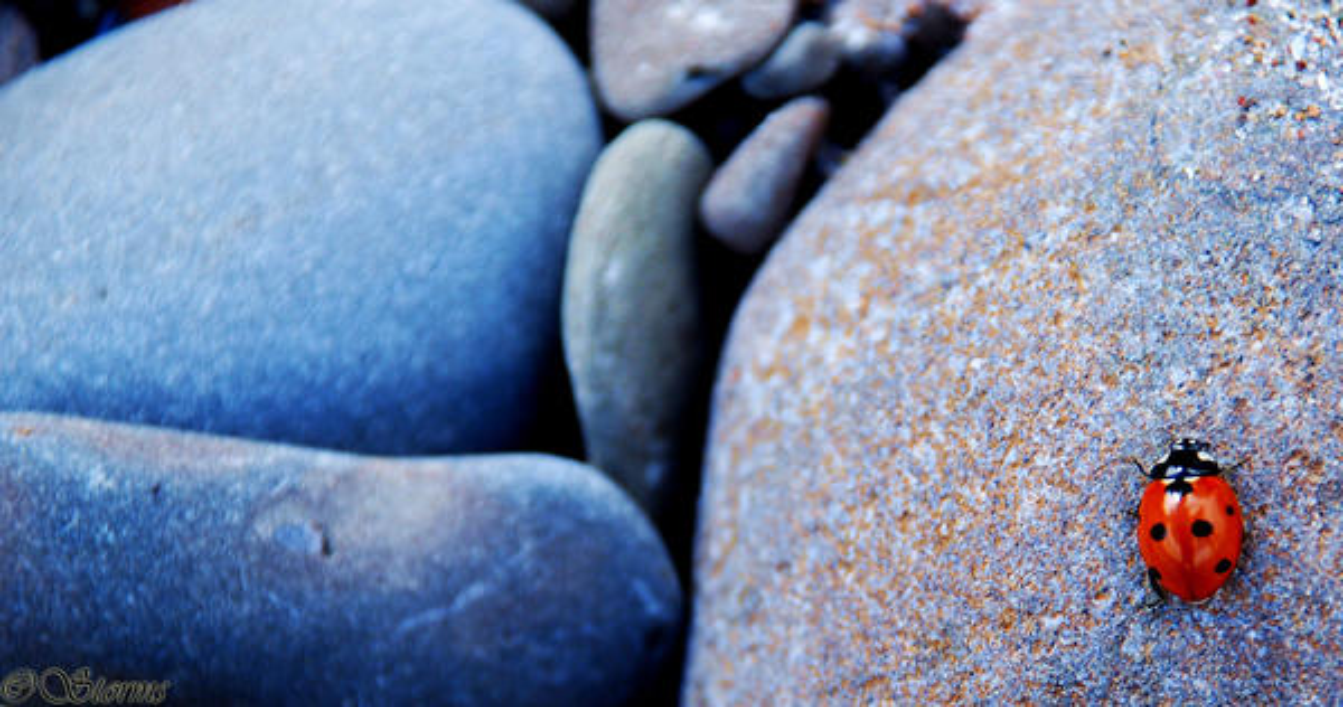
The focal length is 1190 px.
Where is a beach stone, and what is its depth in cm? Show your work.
Position in the image: (634, 305)
Endpoints: (630, 493), (647, 121)
Span in pixels = sqrt((647 - 630)^2 + (493 - 121)^2) = 372 px
Physical span ≈ 2.2 cm
Distance = focal length * physical span / span in pixels = 1190 * 2.2 / 372 = 7.0 cm
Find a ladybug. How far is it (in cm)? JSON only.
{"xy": [1189, 524], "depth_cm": 4.8}
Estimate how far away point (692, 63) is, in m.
0.074
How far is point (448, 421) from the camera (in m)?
0.071
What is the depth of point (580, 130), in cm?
7.7
